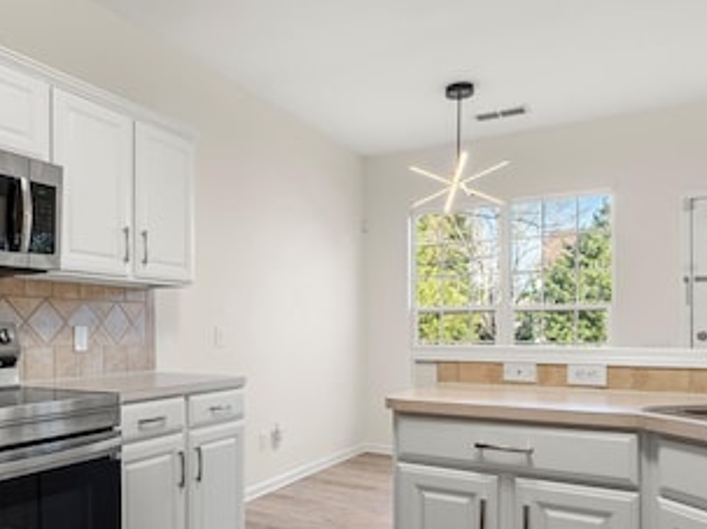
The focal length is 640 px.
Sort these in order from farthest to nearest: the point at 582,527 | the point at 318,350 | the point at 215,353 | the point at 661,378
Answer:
the point at 318,350 → the point at 215,353 → the point at 661,378 → the point at 582,527

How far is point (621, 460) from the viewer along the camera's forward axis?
1729mm

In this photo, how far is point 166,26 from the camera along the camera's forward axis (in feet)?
11.3

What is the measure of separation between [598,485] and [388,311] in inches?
164

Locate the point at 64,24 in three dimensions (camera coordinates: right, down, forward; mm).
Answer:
(-1350, -1098, 2945)

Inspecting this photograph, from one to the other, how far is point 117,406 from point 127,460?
10.1 inches

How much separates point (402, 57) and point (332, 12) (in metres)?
0.71

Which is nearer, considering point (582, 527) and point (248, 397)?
point (582, 527)

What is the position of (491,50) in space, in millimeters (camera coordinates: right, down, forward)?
(734, -1192, 4007)

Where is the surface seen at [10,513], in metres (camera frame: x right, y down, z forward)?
(-0.97, 0.70, 1.63)

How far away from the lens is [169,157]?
9.67 ft

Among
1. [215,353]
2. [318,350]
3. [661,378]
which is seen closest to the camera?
[661,378]

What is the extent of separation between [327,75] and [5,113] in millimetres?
2407

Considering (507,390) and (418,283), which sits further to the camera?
(418,283)

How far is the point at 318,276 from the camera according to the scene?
17.0 feet

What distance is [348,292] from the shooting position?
5737 millimetres

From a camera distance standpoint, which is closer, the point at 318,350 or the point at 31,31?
the point at 31,31

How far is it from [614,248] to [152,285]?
146 inches

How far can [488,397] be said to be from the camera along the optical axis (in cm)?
200

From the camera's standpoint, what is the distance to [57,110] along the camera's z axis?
2362 mm

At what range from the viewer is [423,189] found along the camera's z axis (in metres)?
5.90

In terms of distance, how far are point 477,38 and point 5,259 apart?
2.82 metres

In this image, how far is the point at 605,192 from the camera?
5.29m
